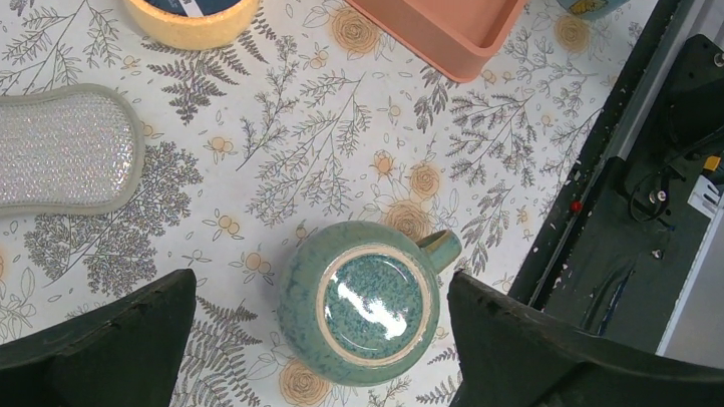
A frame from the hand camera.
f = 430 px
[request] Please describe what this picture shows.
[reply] The picture shows a view from above of a table covered with a floral-patterned cloth, on which an upside-down mug rests between two dark gripper fingers, with a pale oblong pad and parts of other containers nearby.
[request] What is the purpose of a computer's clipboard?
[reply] It temporarily stores copied or cut data so that the data can be pasted elsewhere.
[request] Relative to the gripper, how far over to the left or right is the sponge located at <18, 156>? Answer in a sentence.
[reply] Measured sideways from the fingers, the position of the sponge located at <18, 156> is 20.3 cm left.
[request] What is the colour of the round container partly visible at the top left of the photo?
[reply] Yellow on the outside
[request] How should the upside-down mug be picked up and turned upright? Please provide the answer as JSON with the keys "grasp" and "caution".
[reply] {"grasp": "Grip the mug firmly by its handle or across its sides, lift it clear of the cloth, and then rotate it slowly until the opening faces upward.", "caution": "Its glazed surface may be slippery and it may be breakable, so use steady, moderate force and set it down gently."}
